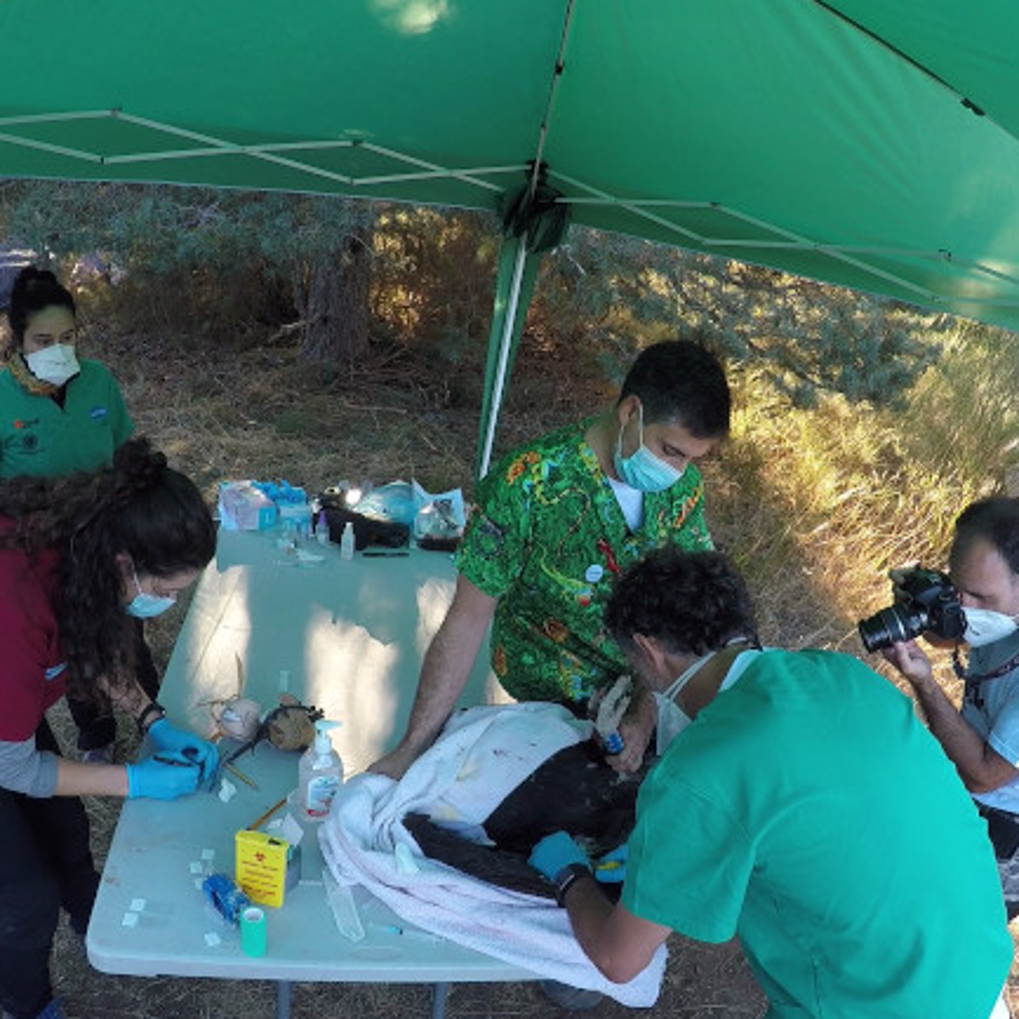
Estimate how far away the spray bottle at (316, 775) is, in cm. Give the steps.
Edges: (327, 718), (315, 821)
Physical size ~ 23.5 cm
Size in the image = sqrt((327 - 315)**2 + (821 - 718)**2) = 104 px
Focal length ~ 1000 px
Distance from the camera = focal length * physical size / size in the image = 1000 * 23.5 / 104 = 226.0 cm
